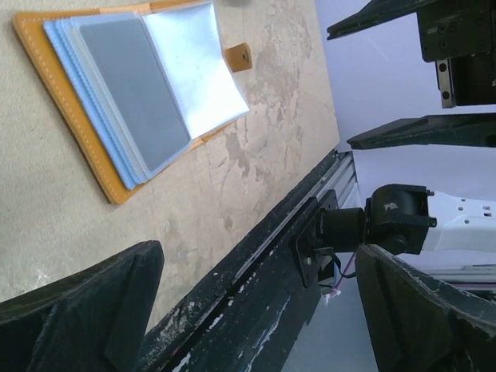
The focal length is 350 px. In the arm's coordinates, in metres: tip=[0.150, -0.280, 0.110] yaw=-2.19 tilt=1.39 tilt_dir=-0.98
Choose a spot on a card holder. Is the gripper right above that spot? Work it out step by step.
Card holder: at (27, 20)
Where the gripper would land: (101, 262)
Offset right in the picture: about -0.069 m
Offset up in the picture: about 0.106 m
Picture right, in the arm's axes = (cos(yaw), sin(yaw)) = (cos(-2.19), sin(-2.19)) = (-0.580, -0.814)
Picture up, in the arm's axes = (-sin(yaw), cos(yaw)) = (0.814, -0.580)
Move = offset right * picture right + offset up * picture up = -0.069 * (-0.580, -0.814) + 0.106 * (0.814, -0.580) = (0.126, -0.005) m
New position = tip + move = (0.150, -0.280) + (0.126, -0.005) = (0.276, -0.285) m
Distance to move = sqrt(0.126^2 + (-0.005)^2) = 0.126 m
Lined up (within 0.02 m)? 0.126 >= 0.02, so no
